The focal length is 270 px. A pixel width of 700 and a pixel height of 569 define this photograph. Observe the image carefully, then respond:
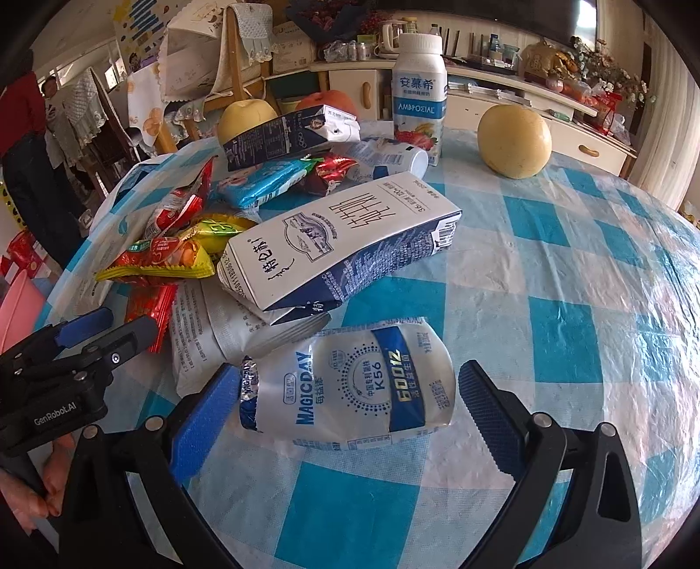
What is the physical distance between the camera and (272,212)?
8.54 inches

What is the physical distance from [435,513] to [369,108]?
4.733 feet

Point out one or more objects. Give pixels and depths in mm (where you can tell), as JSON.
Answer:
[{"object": "person", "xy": [26, 145]}, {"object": "upright Ambrosial yoghurt bottle", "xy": [420, 92], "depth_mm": 187}, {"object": "squashed white MAGICDAY bottle", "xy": [350, 385], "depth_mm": 105}, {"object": "white milk carton", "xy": [341, 237], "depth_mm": 136}]

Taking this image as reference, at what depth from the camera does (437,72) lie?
168 millimetres

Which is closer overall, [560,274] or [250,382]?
[250,382]

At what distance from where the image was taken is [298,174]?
186mm

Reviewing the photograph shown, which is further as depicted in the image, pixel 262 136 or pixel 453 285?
pixel 262 136

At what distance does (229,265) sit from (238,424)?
0.275 feet

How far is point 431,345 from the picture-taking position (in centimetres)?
11.3

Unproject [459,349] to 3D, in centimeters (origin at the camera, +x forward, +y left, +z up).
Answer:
(13.3, -5.7, -3.2)

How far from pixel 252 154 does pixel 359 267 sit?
0.575 ft

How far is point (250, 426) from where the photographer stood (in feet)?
0.322

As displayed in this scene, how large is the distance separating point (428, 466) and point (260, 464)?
0.080 m

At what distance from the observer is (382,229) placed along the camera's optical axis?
0.138 m

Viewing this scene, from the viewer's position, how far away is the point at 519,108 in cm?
17.4

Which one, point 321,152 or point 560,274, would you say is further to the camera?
point 321,152

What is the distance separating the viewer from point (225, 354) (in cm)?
13.0

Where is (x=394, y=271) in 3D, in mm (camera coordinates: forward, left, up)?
(168, -27, 12)
